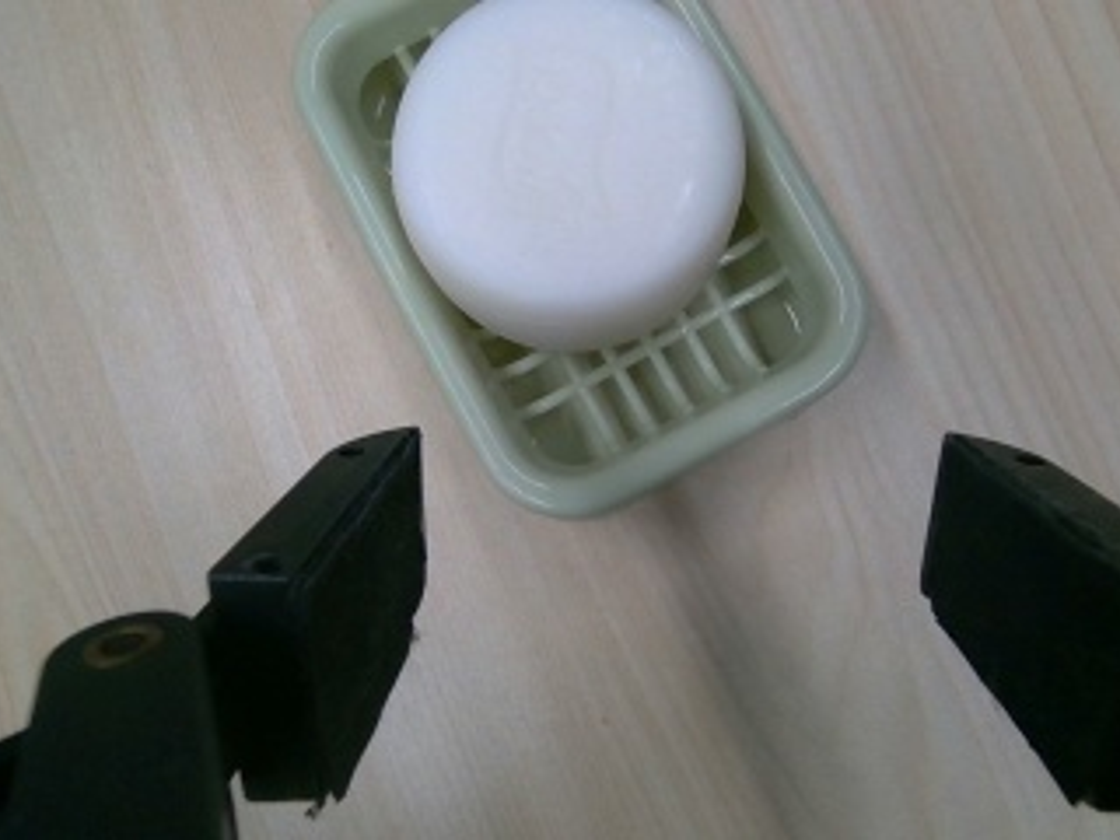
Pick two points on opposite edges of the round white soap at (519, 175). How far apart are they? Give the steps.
True size ≈ 6.2 cm
Edges: (393, 175), (743, 175)
Apparent size = 743 − 393 = 350 px
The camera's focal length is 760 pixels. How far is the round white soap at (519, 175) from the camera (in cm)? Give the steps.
Distance from the camera = focal length × true size ÷ apparent size = 760 × 6.2 ÷ 350 = 13.5 cm
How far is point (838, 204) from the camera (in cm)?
18.3
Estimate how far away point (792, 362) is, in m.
0.151
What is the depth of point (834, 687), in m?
0.175
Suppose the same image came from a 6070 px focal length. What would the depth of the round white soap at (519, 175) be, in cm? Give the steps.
Distance from the camera = focal length × true size ÷ apparent size = 6070 × 6.2 ÷ 350 = 107.5 cm
